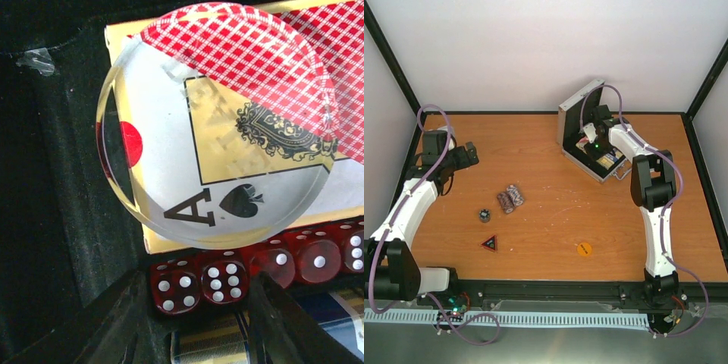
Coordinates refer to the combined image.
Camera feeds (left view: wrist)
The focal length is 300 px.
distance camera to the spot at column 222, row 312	10.1 cm
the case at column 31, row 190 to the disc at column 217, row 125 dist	6.7 cm
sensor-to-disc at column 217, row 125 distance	7.9 cm
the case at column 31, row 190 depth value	10.2 cm
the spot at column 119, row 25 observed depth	8.0 cm
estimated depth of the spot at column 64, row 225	10.9 cm
